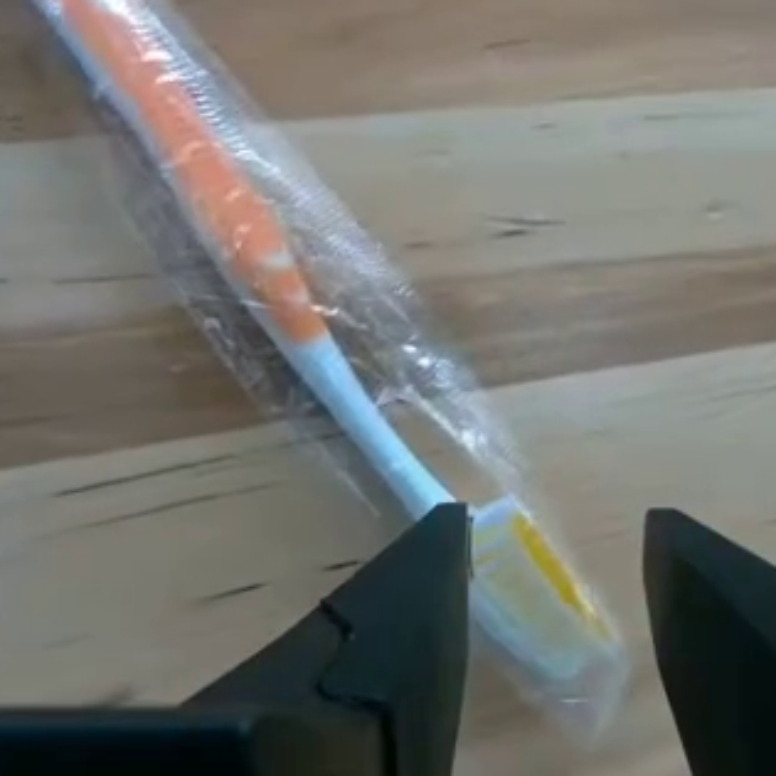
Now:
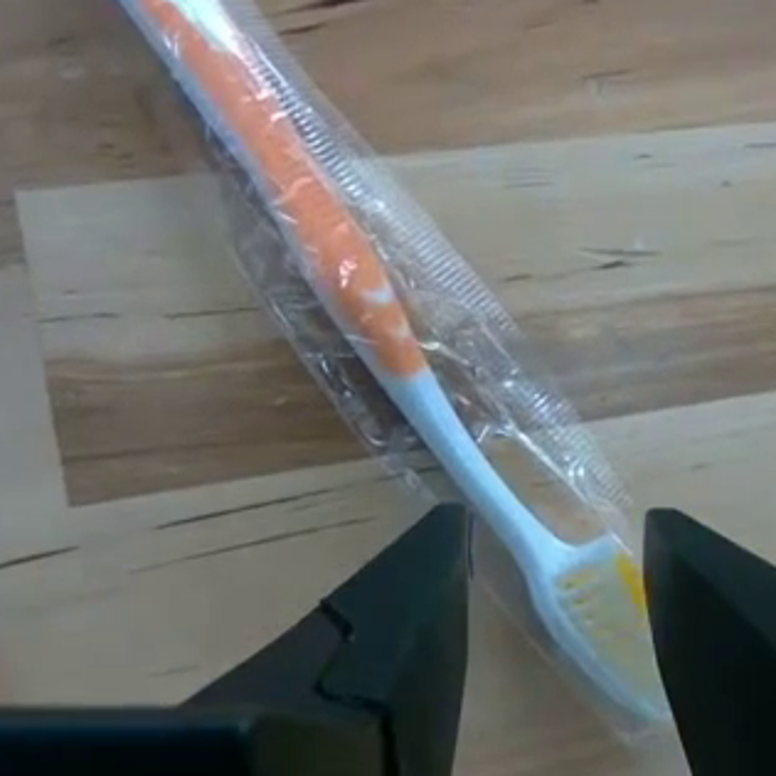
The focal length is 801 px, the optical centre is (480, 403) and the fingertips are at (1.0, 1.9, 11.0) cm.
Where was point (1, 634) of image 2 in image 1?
out of view
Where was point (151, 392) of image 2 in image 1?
[43, 360]
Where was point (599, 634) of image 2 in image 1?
[501, 593]
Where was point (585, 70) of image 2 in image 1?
[484, 39]
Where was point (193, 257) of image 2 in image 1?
[84, 221]
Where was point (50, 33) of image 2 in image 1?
out of view
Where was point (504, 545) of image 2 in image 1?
[403, 507]
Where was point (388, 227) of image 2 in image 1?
[283, 192]
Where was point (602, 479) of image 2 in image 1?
[501, 443]
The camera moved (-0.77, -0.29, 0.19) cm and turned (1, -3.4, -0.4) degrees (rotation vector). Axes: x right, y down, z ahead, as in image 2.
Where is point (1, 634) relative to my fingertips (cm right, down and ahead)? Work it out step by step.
In image 1: out of view, so can't triangulate
Depth by eye: about 10.8 cm
Right of the camera = (x - centre x) * depth / focal length = (1 - 480) * 10.8 / 801 = -6.5 cm
Down from the camera = (y - centre y) * depth / focal length = (634 - 403) * 10.8 / 801 = 3.1 cm
Offset = (right, down, depth) - fingertips = (-6.5, 3.1, 10.8) - (1.0, 1.9, 11.0) = (-7.5, 1.2, -0.2) cm
If I closed now, would that point be between the fingertips? no
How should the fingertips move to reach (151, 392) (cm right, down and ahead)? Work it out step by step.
In image 1: (43, 360)
Lens distortion: small
With the camera's turn undone = (43, 360) rotated by (-1, 3.4, 0.4) degrees = (103, 372)
Disparity in x = 103 - 151 = -48 px
Pixels from centre = 103 - 480 = -377 px
Depth = (focal length * move right - pixels from centre * move ahead) / disparity = (801 * (-0.77) - (-377) * 0.19) / (-48) = (-616.77 - (-71.63)) / (-48) = -545.14 / (-48) = 11.4 cm
Right of the camera = (x - centre x) * depth / focal length = (151 - 480) * 11.4 / 801 = -4.7 cm
Down from the camera = (y - centre y) * depth / focal length = (392 - 403) * 11.4 / 801 = -0.2 cm
Offset = (right, down, depth) - fingertips = (-4.7, -0.2, 11.4) - (1.0, 1.9, 11.0) = (-5.7, -2.1, 0.4) cm
If I closed now, would that point be between the fingertips? no
